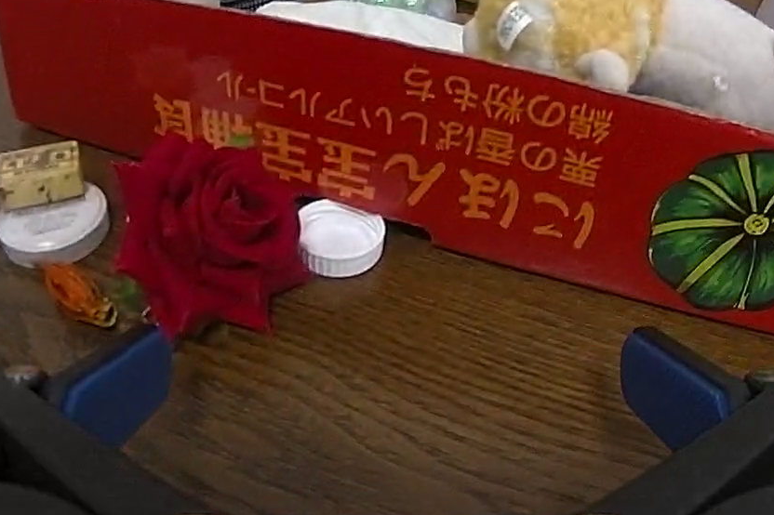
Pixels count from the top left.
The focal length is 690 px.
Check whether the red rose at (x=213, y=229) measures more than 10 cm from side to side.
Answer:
No.
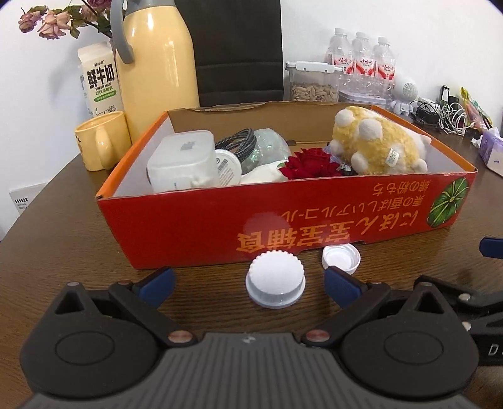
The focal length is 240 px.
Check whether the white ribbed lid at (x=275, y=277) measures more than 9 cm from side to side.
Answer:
No.
